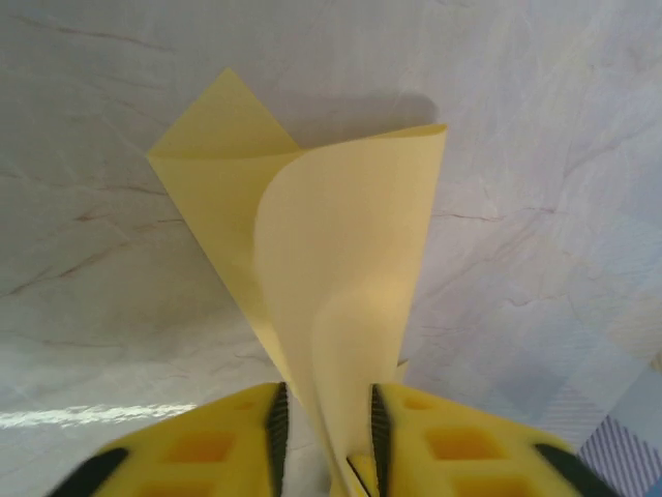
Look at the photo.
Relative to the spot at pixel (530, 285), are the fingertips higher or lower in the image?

lower

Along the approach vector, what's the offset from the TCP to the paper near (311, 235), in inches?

0.9

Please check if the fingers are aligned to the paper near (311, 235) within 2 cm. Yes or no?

no

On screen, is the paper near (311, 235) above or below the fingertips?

above

